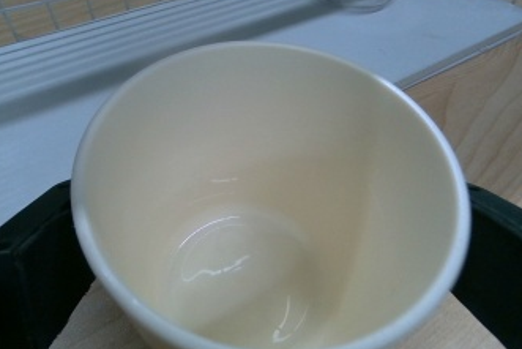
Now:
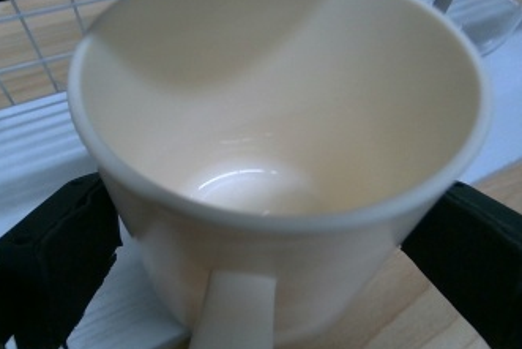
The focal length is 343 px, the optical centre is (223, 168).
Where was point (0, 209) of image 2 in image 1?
out of view
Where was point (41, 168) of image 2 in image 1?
[9, 99]
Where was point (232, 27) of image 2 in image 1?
out of view
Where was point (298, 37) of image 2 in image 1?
out of view
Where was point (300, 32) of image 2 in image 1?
out of view
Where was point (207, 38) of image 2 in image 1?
out of view
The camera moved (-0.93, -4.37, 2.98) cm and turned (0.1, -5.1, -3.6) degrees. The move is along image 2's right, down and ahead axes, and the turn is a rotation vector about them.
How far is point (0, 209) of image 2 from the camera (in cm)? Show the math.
Same point in image 1: out of view, so can't triangulate
Depth ≈ 15.0 cm
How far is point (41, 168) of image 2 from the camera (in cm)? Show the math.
Same point in image 1: (9, 99)
Lens distortion: small
Without the rotation = (9, 99) rotated by (-0.1, 5.1, 3.6) degrees = (54, 91)
Shift in y = 91 - 168 = -77 px
Pixels from centre = 91 - 168 = -77 px
Depth = (focal length × move down - pixels from centre × move ahead) / shift = (343 × (-4.37) - (-77) × 2.98) / (-77) = (-1498.91 - (-229.46)) / (-77) = -1269.45 / (-77) = 16.5 cm
